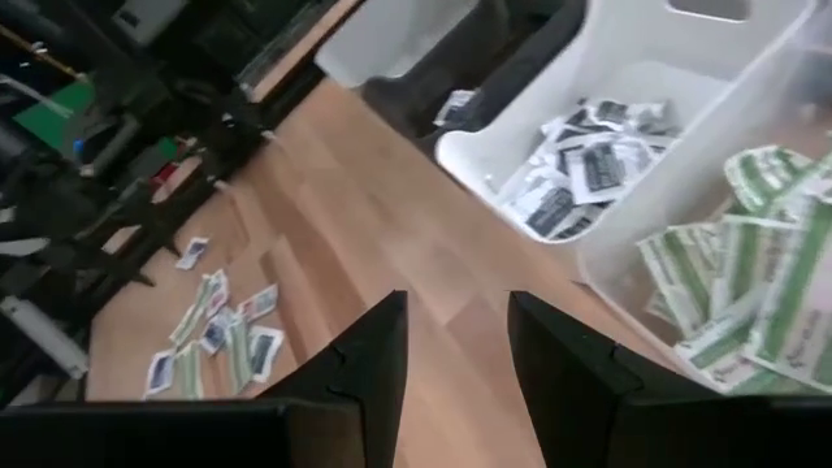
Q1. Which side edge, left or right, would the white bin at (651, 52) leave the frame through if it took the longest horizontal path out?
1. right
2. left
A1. 2.

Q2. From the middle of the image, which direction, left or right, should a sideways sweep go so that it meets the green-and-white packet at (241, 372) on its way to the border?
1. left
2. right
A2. 1.

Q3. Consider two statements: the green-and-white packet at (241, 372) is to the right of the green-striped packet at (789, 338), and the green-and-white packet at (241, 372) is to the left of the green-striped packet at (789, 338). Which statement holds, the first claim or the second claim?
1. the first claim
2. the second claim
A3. 2.

